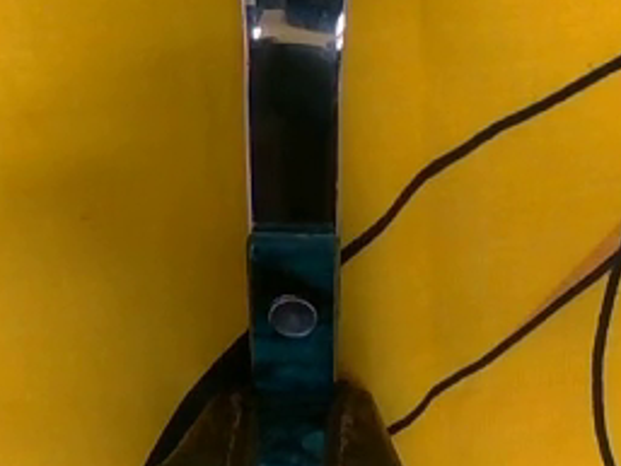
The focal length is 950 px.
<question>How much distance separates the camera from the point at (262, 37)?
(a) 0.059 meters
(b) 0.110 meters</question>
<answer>b</answer>
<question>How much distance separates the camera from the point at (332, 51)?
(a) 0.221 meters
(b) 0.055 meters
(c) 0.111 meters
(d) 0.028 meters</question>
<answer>c</answer>
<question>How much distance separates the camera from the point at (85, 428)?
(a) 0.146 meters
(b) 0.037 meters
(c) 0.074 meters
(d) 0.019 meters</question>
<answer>a</answer>
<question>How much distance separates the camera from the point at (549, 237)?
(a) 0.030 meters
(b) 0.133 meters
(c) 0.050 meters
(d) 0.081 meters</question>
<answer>b</answer>
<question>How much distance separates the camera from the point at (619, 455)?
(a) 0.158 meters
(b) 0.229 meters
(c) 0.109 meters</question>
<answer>a</answer>
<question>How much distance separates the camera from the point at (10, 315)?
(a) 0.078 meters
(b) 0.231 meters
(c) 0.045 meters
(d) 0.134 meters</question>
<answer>d</answer>
